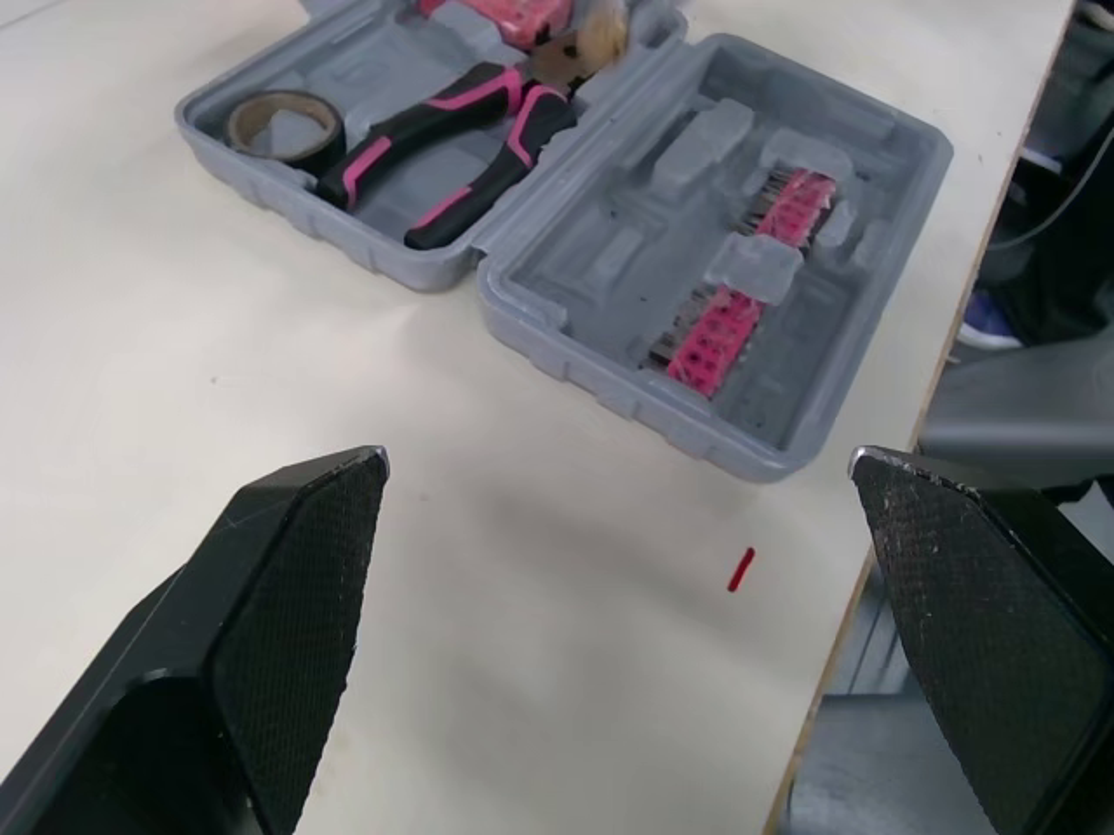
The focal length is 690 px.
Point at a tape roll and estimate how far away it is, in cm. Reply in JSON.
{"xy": [256, 112], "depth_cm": 25.5}
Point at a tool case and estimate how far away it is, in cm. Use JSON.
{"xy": [589, 256], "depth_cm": 24.1}
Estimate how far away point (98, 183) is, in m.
0.24
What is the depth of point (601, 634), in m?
0.19
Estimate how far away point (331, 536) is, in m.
0.08
